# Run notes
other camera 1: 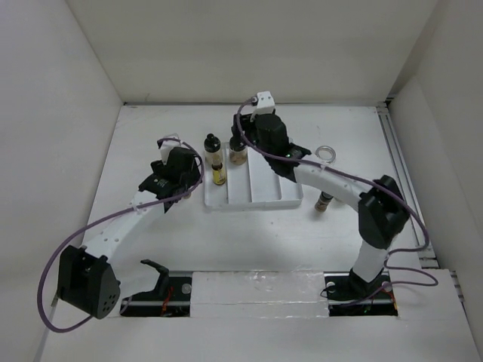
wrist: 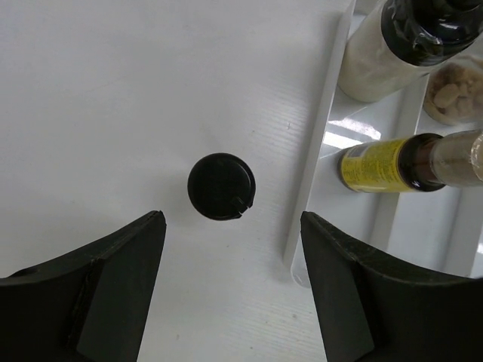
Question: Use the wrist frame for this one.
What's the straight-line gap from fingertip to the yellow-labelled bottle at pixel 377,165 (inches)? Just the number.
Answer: 4.6

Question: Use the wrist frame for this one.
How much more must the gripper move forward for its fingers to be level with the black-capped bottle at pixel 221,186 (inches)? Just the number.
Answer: 1.1

